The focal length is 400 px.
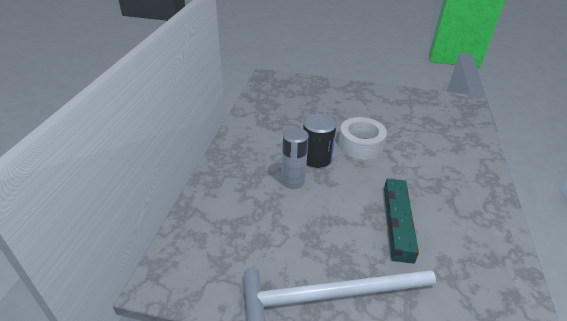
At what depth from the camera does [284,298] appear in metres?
0.656

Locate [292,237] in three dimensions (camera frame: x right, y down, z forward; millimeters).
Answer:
(18, 150, 782)

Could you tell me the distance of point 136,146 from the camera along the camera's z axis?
90.0cm

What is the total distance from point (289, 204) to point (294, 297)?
0.232 m

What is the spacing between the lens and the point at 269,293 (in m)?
0.658

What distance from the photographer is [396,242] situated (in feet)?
2.412

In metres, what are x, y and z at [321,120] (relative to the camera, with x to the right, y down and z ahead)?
(0.086, -0.092, 0.904)

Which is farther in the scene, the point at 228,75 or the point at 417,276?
the point at 228,75

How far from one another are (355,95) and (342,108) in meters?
0.087

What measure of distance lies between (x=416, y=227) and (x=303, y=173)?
25.8cm

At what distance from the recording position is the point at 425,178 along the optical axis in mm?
925

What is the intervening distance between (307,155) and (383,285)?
35.2 centimetres

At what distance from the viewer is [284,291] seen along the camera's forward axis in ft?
2.168

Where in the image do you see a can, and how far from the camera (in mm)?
(294, 156), 827 mm

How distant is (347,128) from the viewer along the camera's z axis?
3.240ft

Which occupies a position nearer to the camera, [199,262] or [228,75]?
[199,262]

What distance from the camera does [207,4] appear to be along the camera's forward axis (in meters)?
1.172

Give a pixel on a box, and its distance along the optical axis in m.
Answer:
(400, 222), 0.773 m

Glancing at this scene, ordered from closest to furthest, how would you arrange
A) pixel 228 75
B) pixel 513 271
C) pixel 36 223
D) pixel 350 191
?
pixel 36 223 < pixel 513 271 < pixel 350 191 < pixel 228 75
